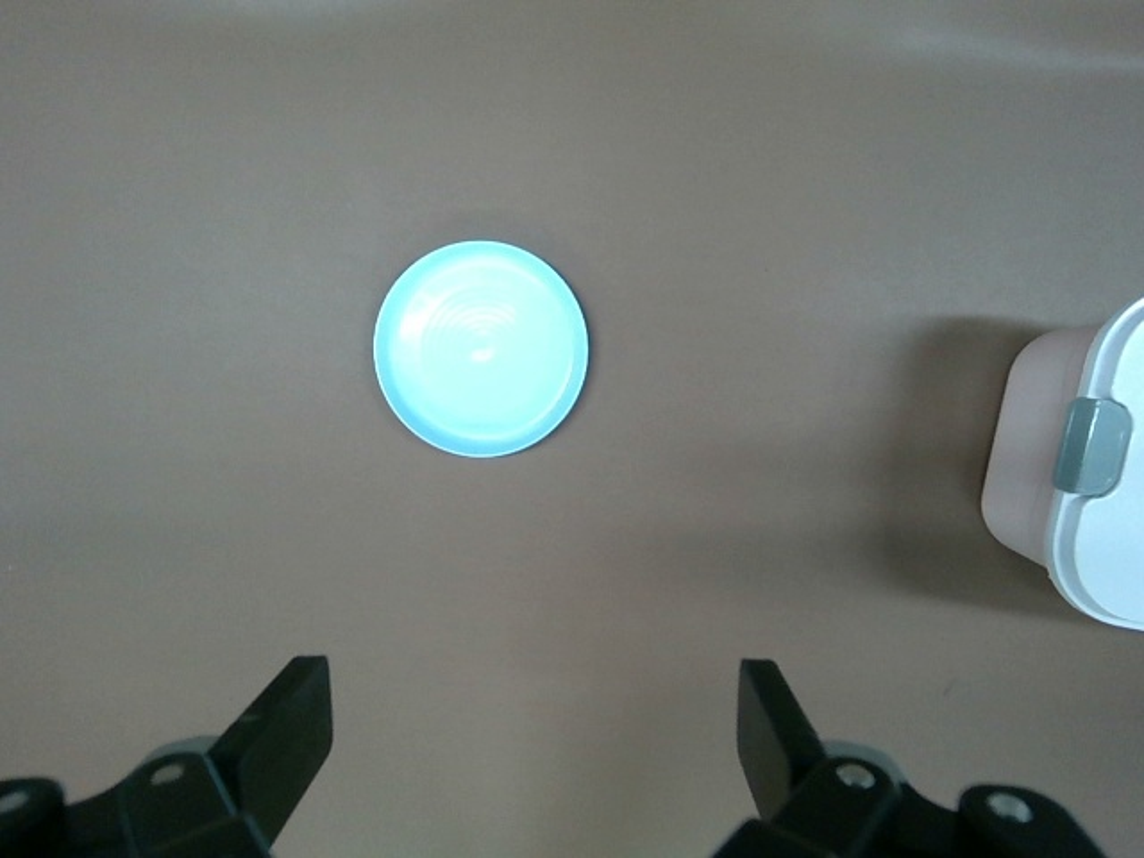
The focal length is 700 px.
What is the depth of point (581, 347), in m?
0.598
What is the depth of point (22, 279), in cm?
61.5
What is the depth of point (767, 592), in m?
0.633
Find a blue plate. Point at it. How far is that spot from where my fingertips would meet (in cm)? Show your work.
Where the fingertips would meet: pixel (534, 698), depth: about 16.4 cm
Blue plate: pixel (483, 331), depth: about 60.7 cm
Forward = object depth - fingertip depth = 60.7 - 16.4 = 44.3 cm
Right of the fingertips: about -7.2 cm
Down from the fingertips: about -15.4 cm
Total distance = sqrt(forward^2 + right^2 + down^2) = sqrt(44.3^2 + (-7.2)^2 + (-15.4)^2) = 47.4 cm
